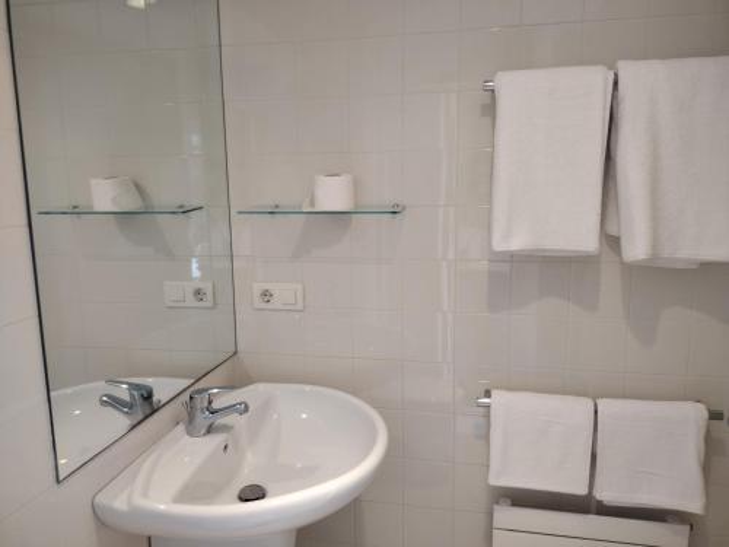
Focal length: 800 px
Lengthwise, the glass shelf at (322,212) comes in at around 0.5 metres.
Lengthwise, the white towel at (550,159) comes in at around 0.5 metres.
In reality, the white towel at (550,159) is 0.3 metres wide.
